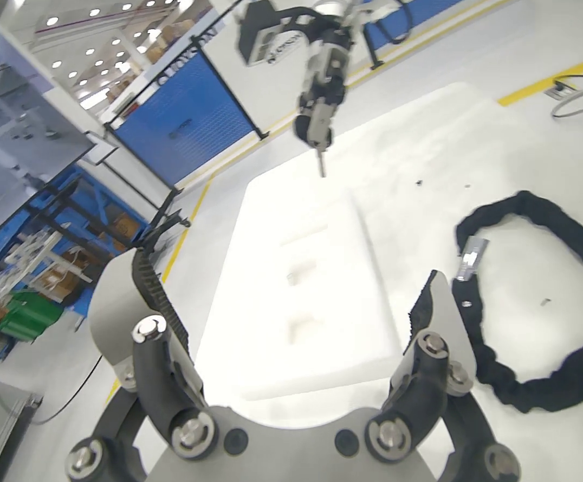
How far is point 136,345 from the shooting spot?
7.7 cm

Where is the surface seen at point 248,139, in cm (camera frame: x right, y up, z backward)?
(-54.0, 128.8, -337.5)

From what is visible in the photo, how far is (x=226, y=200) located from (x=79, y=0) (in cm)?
432.3

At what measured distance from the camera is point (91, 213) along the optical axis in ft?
7.49

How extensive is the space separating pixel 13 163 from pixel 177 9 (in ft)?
12.69

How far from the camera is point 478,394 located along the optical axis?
0.21 metres

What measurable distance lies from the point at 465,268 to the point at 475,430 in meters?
0.24

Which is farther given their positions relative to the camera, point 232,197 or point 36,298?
point 36,298

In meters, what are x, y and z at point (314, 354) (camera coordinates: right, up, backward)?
(0.025, -0.124, -0.276)

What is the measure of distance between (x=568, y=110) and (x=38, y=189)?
3.20m

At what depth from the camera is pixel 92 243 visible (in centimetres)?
219.7

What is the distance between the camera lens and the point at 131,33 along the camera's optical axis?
14.583 ft

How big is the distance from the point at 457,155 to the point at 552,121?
3.790 feet

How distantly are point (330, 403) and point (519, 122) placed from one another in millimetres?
512

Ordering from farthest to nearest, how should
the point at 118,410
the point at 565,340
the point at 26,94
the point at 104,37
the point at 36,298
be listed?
the point at 104,37
the point at 36,298
the point at 26,94
the point at 565,340
the point at 118,410

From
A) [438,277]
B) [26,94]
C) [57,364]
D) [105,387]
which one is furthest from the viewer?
[57,364]

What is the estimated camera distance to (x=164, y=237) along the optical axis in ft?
9.44

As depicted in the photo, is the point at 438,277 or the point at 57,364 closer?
the point at 438,277

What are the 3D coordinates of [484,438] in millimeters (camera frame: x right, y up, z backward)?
(53, -54, -63)

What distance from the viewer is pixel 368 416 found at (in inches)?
2.34

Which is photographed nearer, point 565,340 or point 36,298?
point 565,340

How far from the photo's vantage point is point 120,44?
4350 mm

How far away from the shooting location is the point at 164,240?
2.81 m
